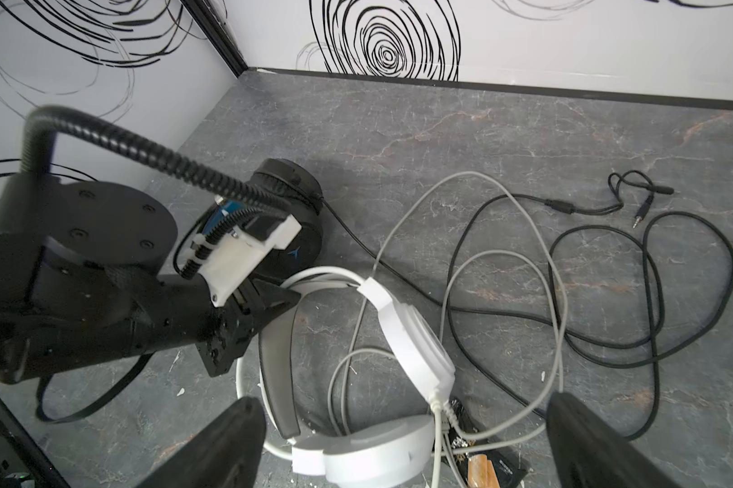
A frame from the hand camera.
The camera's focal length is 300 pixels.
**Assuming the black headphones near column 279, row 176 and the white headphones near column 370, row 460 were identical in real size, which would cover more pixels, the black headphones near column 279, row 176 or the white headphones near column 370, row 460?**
the white headphones

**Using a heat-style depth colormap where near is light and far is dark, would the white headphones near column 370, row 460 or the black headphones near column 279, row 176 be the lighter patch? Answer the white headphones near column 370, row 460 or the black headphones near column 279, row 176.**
the white headphones

